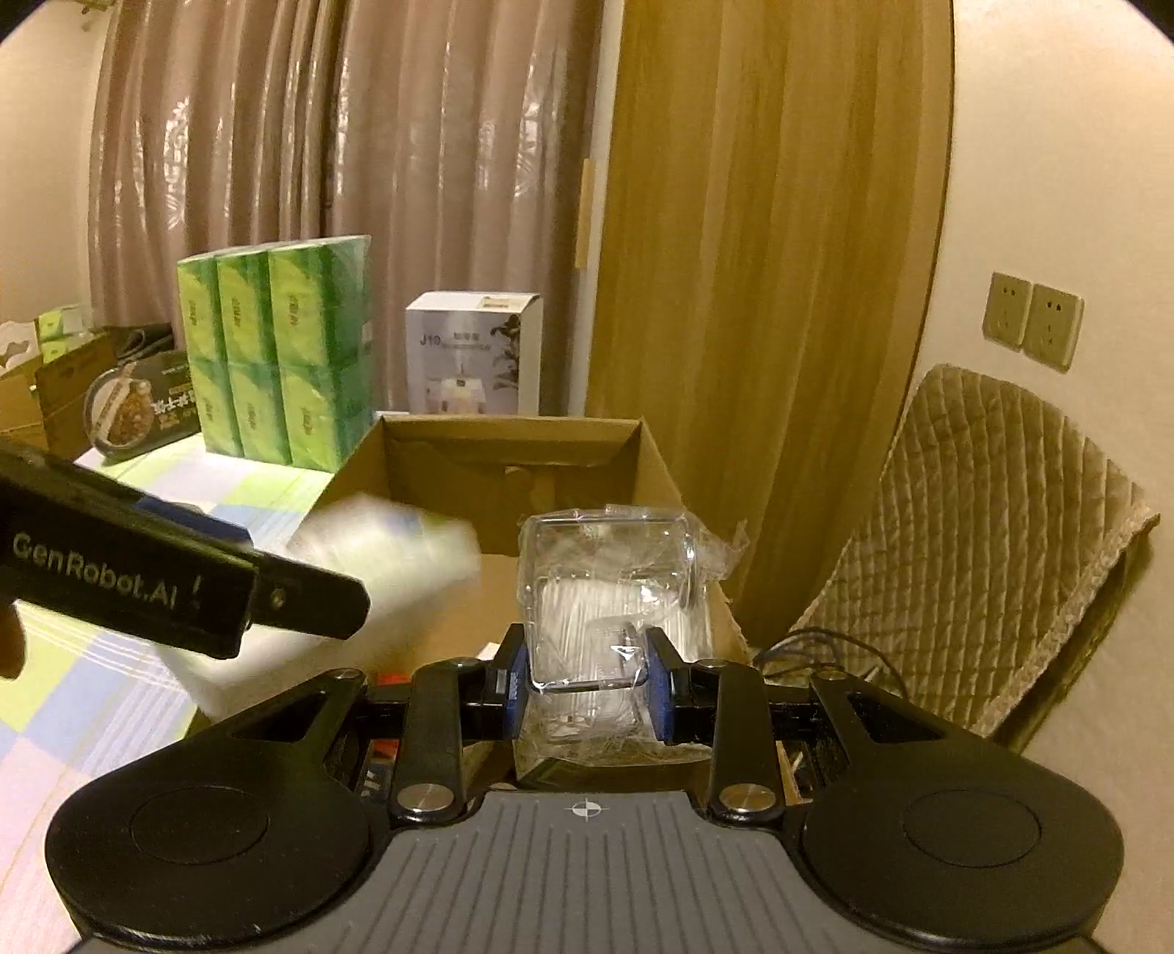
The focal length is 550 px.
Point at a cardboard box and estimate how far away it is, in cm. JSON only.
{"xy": [486, 472], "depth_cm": 43.8}
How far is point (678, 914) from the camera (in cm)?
4.0
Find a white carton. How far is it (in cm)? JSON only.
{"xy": [475, 346], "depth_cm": 56.7}
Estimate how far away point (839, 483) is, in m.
0.835
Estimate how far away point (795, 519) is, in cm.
86.8
